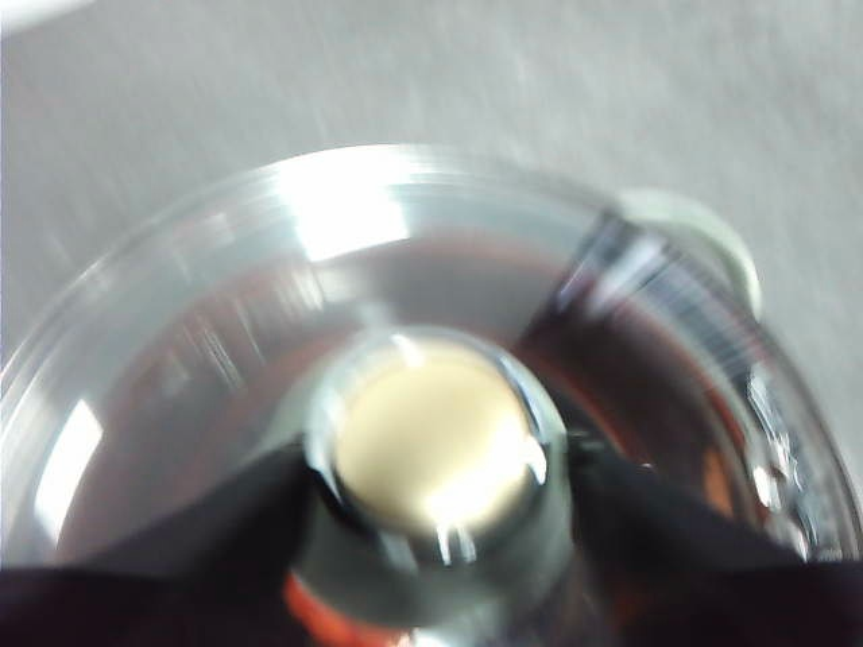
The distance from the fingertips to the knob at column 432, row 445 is 0.010 m.
